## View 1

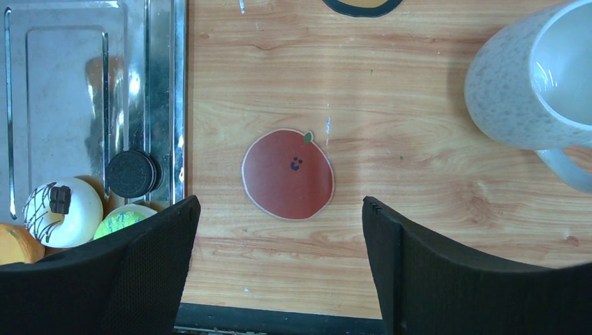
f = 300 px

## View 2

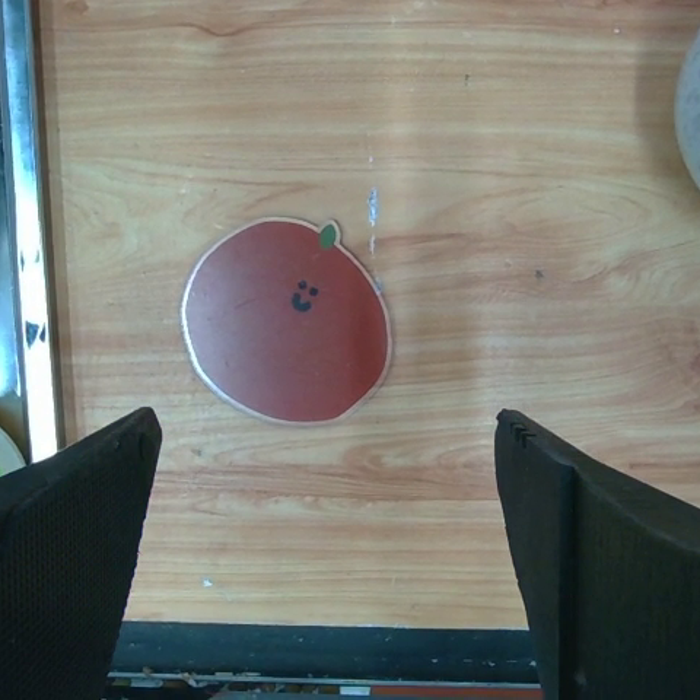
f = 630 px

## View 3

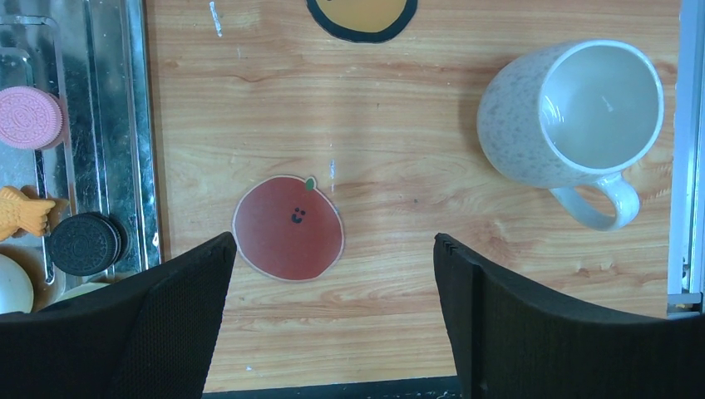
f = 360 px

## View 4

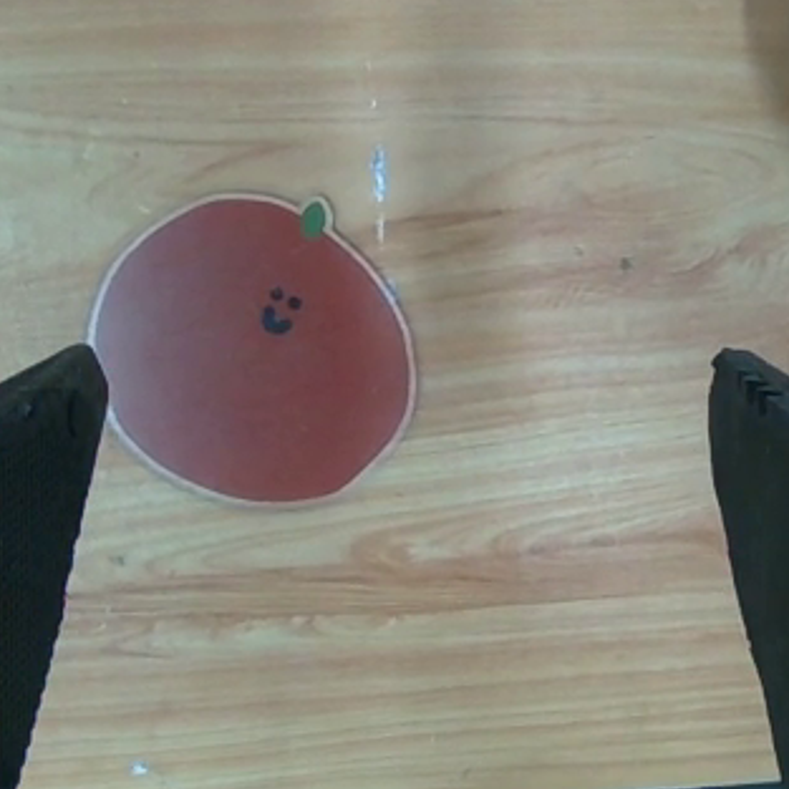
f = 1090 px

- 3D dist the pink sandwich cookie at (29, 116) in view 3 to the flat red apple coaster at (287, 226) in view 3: 201 mm
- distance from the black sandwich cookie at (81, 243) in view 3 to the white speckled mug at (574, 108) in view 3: 380 mm
